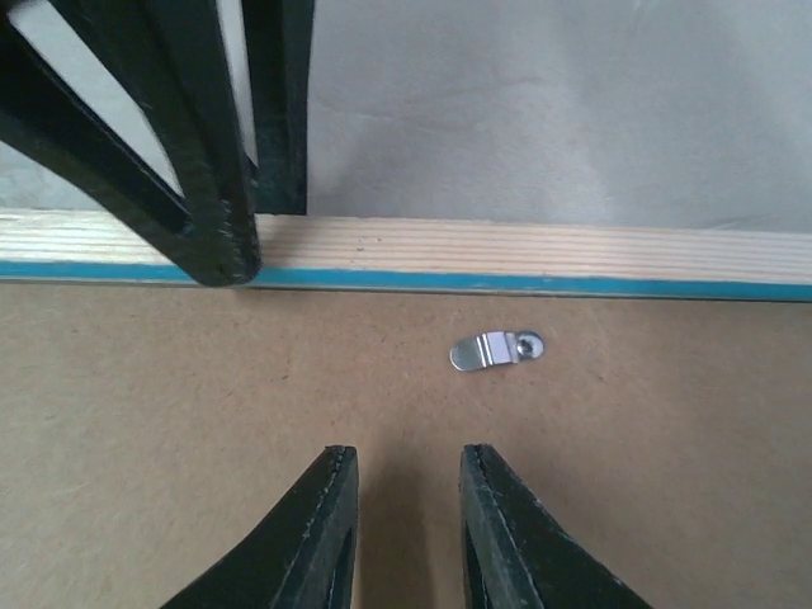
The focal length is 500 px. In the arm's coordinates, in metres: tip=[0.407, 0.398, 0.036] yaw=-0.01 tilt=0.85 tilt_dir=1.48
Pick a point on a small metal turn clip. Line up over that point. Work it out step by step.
Small metal turn clip: pixel (495, 352)
Where the gripper would land: (402, 479)
Offset right in the picture ≈ 0.021 m
Offset up in the picture ≈ 0.029 m
Picture right, in the arm's axes = (cos(yaw), sin(yaw)) = (cos(-0.01), sin(-0.01)) = (1.000, -0.010)
Picture up, in the arm's axes = (-sin(yaw), cos(yaw)) = (0.010, 1.000)
Move = offset right * picture right + offset up * picture up = 0.021 * (1.000, -0.010) + 0.029 * (0.010, 1.000) = (0.021, 0.029) m
Goal = tip + move = (0.407, 0.398) + (0.021, 0.029) = (0.428, 0.427) m
Length of the move = sqrt(0.021^2 + 0.029^2) = 0.036 m
Lined up before moving (within 0.02 m)? 0.036 >= 0.02, so no
